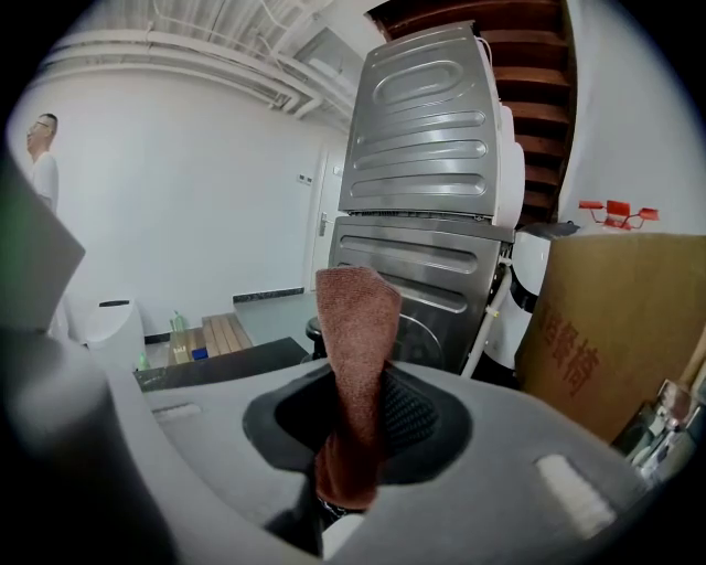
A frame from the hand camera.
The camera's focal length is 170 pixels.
Input: Depth reading at point [327, 297]?
Output: 0.10 m
Input: Check whether point [271, 246] lies at a greater depth than point [337, 168]. Yes or no?
Output: no
Input: What's the straight distance from point [416, 181] over to point [271, 246]?
Output: 1.81 m
Input: distance camera point [416, 181]
Output: 0.38 m
Input: Distance of point [236, 200] from the lens?
Output: 1.37 m
Input: What depth would a depth sensor at the camera report for point [233, 205]?
Output: 1.36 m
Input: Tell me the distance from the camera to point [292, 258].
Output: 2.03 m
